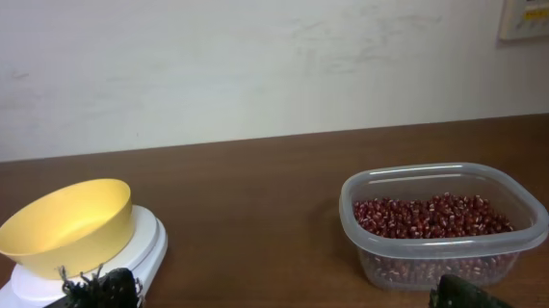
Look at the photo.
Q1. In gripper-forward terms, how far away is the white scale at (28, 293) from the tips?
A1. Roughly 5.6 inches ahead of the tips.

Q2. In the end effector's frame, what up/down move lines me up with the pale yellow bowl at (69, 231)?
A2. You'd move 5.3 inches down.

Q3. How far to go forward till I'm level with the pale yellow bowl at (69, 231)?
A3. 8.6 inches forward.

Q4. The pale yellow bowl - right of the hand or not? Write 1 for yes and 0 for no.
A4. 0

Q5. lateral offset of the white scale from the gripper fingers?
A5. Close to 9.5 inches left.

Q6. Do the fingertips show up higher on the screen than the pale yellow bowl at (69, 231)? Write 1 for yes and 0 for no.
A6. 0.

